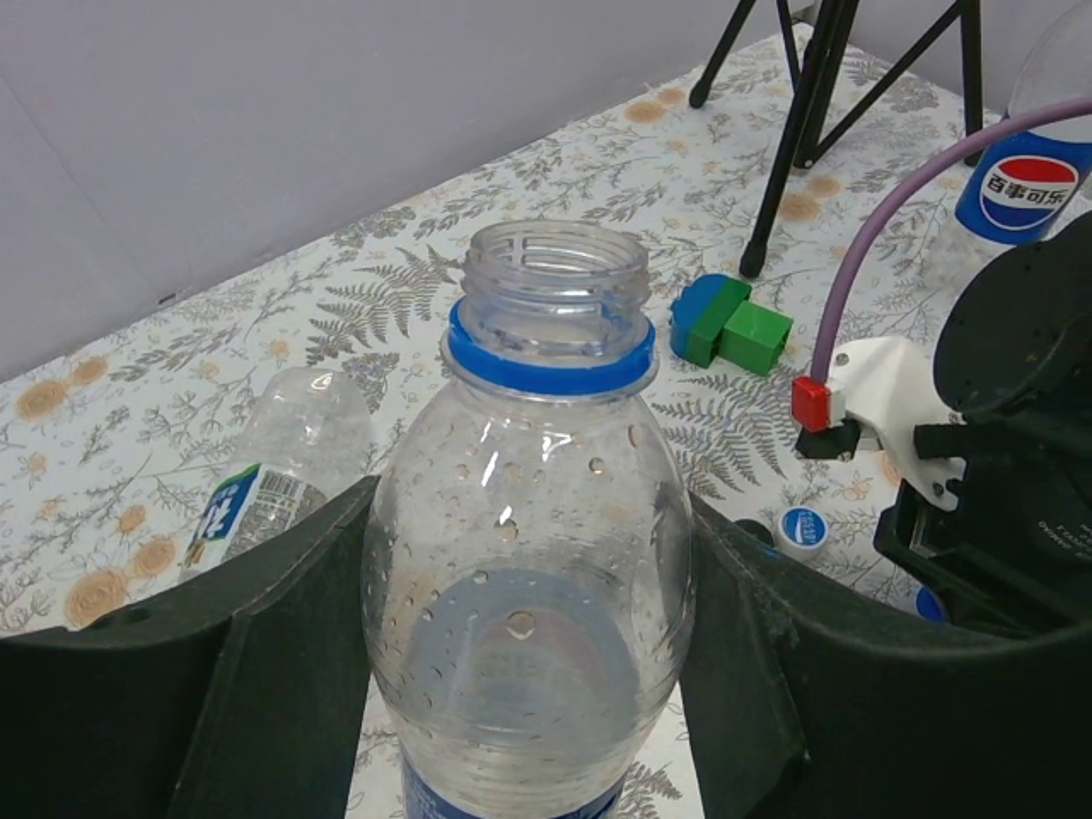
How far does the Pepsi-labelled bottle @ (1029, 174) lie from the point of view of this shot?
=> 40.5 cm.
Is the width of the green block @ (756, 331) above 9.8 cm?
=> No.
